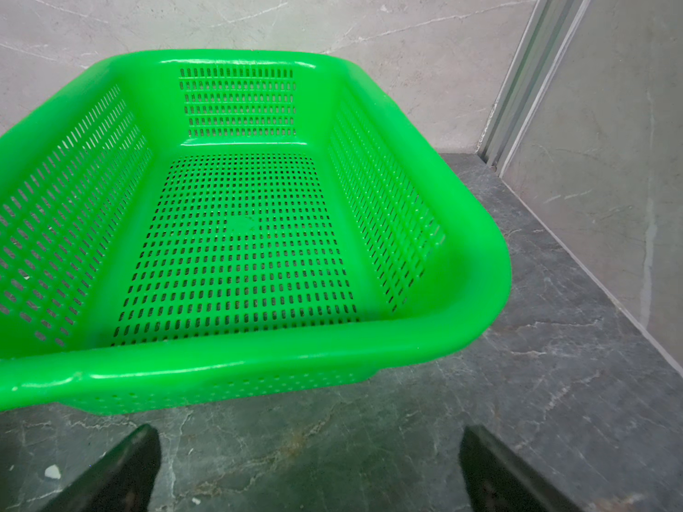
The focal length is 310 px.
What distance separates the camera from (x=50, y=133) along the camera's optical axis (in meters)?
0.18

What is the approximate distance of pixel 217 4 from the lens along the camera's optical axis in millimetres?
326

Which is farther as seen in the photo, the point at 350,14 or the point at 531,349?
the point at 350,14

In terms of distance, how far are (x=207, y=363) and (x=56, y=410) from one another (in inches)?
5.59

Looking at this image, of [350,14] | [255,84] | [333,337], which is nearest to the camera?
[333,337]

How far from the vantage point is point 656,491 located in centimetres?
17.7

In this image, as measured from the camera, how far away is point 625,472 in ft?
0.59

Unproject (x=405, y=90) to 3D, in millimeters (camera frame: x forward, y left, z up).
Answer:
(418, -82, 203)

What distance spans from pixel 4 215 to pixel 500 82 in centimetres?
51.9

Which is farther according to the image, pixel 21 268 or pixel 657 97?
pixel 657 97

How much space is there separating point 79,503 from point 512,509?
0.315 ft

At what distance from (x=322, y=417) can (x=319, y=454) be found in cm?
1.8

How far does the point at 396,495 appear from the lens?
156 millimetres

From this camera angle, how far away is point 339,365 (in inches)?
4.22

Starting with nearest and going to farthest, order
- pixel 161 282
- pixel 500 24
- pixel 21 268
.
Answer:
1. pixel 21 268
2. pixel 161 282
3. pixel 500 24

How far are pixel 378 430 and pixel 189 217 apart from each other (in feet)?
0.73

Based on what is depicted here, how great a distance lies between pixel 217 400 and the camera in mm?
167

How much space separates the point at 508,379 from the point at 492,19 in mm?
384

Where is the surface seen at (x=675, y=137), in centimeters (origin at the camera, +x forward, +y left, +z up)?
(31.0, -30.1, 10.0)

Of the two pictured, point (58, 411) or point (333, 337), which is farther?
point (58, 411)

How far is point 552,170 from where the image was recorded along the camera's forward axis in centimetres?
41.8

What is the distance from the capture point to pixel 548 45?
0.41m

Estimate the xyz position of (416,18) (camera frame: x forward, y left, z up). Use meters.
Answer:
(0.369, -0.085, 0.255)
